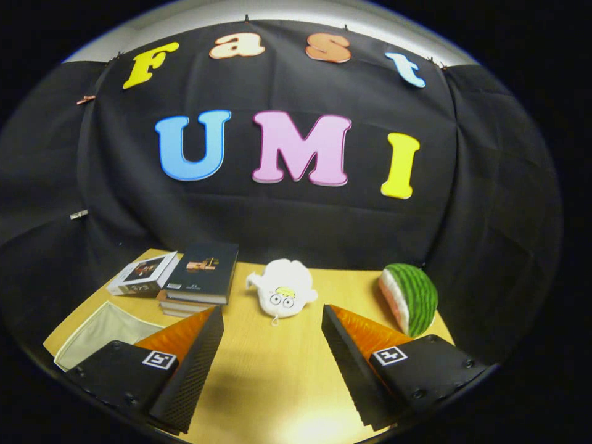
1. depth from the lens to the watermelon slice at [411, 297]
The depth is 403 mm.
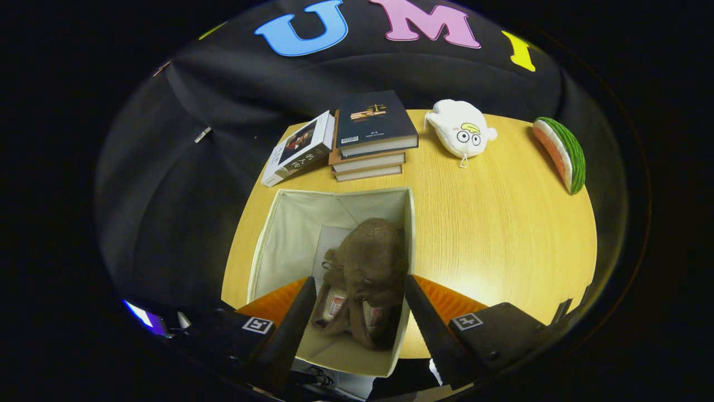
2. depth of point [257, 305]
The depth is 90 mm.
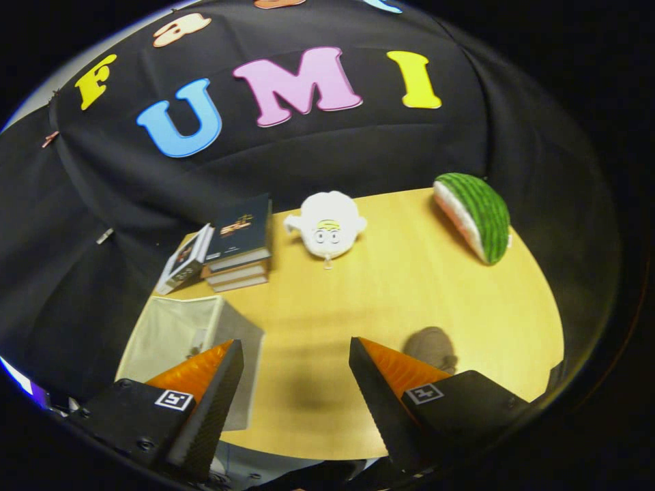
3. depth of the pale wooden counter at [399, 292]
The depth is 432 mm.
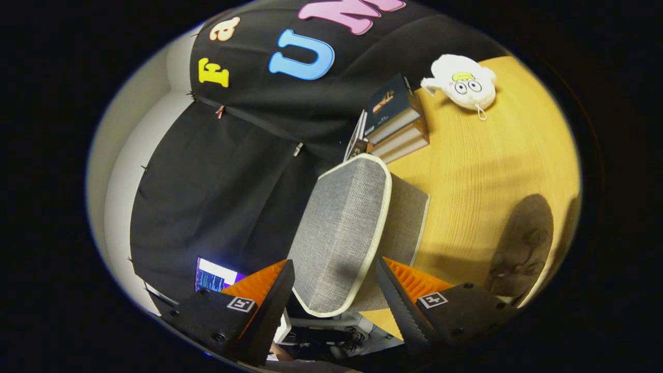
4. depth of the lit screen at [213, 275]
The depth is 727 mm.
